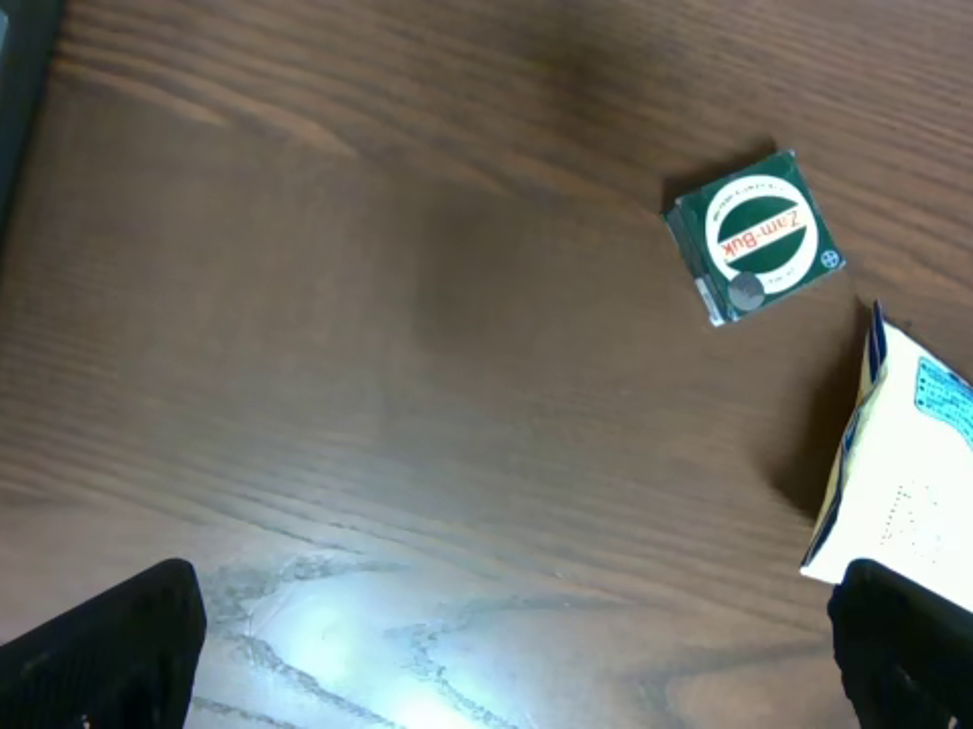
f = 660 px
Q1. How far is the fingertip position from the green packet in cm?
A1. 25.7 cm.

